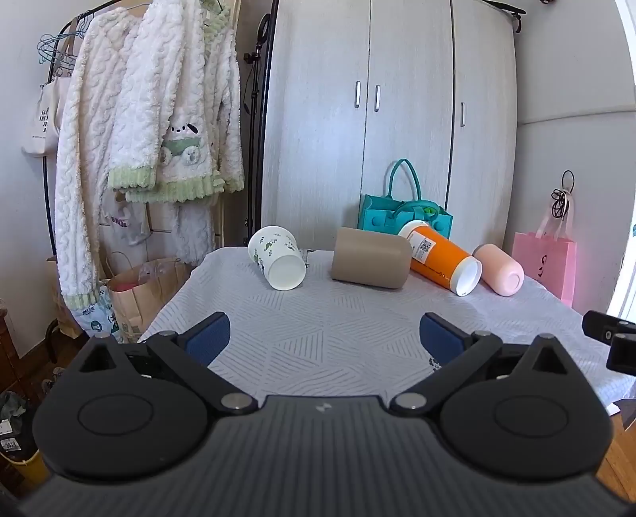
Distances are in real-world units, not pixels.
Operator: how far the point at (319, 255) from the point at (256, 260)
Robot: 6 inches
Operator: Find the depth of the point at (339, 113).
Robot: 38 inches
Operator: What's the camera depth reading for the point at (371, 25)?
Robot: 34 inches
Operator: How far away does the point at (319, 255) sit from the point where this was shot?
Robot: 21 inches
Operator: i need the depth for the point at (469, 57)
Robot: 37 inches
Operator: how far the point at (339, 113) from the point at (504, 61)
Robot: 33 inches
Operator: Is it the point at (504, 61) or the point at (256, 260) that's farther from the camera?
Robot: The point at (504, 61)
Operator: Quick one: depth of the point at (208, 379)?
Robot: 3 inches
